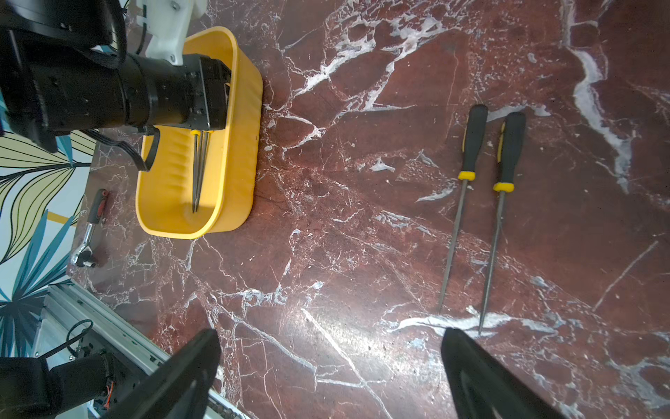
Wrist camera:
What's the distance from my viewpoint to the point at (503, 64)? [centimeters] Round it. That's 22 centimeters.
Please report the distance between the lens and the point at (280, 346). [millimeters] It's roughly 279 millimeters from the lens.
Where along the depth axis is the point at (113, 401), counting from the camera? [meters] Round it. Approximately 0.38 meters.
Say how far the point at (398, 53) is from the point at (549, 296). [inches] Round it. About 10 inches, straight-line.
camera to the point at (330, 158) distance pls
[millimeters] 279 millimeters, roughly.
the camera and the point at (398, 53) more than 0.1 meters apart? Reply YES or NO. YES.
